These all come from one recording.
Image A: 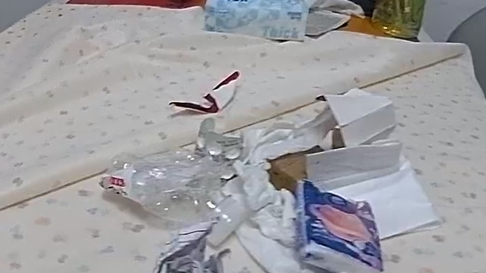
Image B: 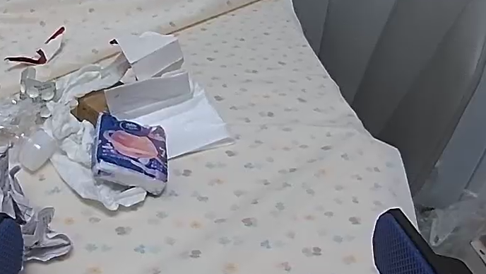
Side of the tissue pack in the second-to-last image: right.
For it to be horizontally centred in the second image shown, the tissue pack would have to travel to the right.
